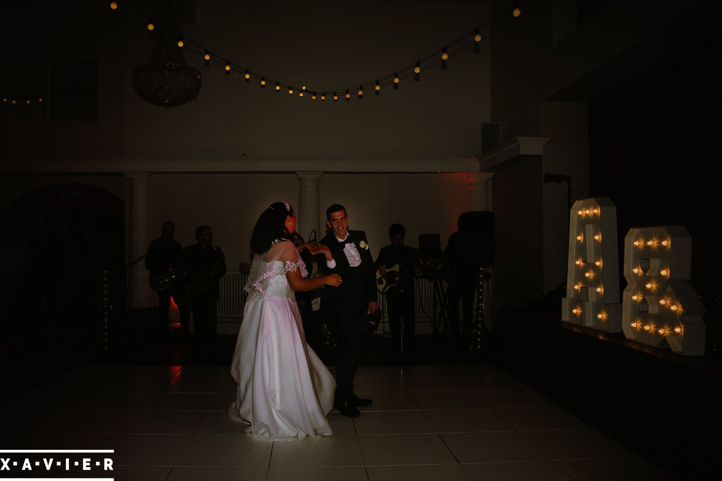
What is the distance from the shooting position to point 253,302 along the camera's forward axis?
11.5ft

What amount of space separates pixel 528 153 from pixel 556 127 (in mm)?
434

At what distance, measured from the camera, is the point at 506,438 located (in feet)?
11.2

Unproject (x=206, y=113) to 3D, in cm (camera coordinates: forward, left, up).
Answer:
(809, 244, 201)

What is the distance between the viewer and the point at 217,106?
8.11 metres

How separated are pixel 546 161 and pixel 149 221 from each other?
19.6 feet

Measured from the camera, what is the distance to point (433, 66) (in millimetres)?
8242

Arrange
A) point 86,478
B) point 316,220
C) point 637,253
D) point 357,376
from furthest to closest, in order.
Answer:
1. point 316,220
2. point 357,376
3. point 637,253
4. point 86,478

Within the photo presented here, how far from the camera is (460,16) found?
27.1ft

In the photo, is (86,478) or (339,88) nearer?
(86,478)

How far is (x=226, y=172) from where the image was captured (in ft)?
26.3

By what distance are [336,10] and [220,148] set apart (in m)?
2.89

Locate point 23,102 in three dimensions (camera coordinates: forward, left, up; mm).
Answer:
(8117, 5350, 2187)

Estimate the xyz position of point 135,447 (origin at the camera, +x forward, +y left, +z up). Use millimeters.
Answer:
(3238, 1425, -1313)

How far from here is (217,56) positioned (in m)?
7.90

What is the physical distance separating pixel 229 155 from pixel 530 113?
4.54 m

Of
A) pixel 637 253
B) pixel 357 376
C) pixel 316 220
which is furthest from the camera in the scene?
pixel 316 220

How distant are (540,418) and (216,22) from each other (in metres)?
7.36

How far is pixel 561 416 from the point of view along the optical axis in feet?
12.6

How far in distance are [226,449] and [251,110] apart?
19.8ft

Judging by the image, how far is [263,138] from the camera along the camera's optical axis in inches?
320

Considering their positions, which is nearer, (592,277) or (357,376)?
(592,277)

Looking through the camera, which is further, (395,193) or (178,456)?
(395,193)
